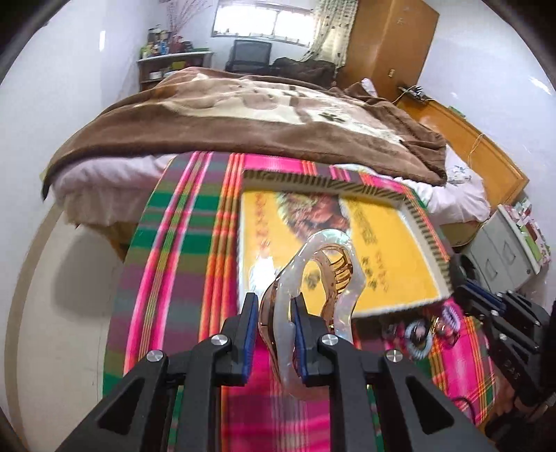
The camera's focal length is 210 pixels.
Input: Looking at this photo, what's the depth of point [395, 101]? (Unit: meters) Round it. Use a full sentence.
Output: The depth of point [395, 101] is 1.49 meters.
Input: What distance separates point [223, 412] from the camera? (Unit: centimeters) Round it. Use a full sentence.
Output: The range from the camera to point [223, 412] is 14 centimeters.
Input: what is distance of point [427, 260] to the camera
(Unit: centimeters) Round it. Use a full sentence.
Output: From where the picture was taken, point [427, 260] is about 31 centimeters away.
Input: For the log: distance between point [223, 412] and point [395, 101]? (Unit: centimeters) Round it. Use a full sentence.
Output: distance from point [223, 412] to point [395, 101] is roughly 236 centimeters
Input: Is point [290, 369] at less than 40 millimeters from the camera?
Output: Nope
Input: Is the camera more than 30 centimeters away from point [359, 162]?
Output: Yep
